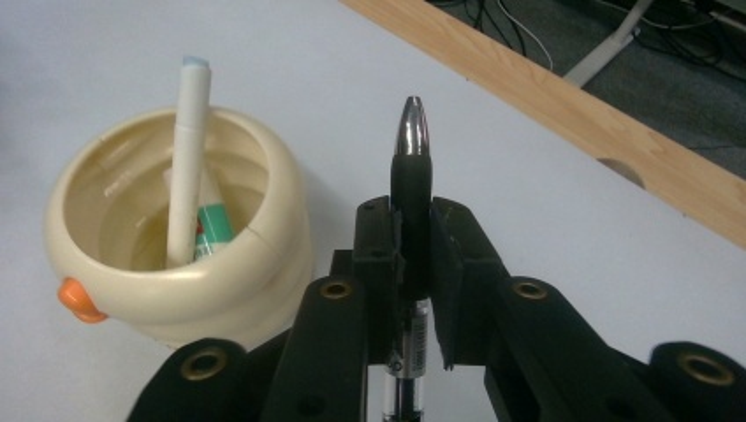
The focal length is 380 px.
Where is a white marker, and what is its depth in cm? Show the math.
Position in the image: (192, 108)
Endpoints: (173, 161), (201, 163)
Apparent size = √((201 - 173)² + (163 - 161)²) = 28 px
Physical size ≈ 1.2 cm
Depth = focal length · physical size / apparent size = 380 · 1.2 / 28 = 16.3 cm
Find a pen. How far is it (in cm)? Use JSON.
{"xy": [410, 162], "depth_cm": 9.5}
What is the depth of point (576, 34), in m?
1.459
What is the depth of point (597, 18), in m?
1.518
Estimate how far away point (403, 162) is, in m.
0.096
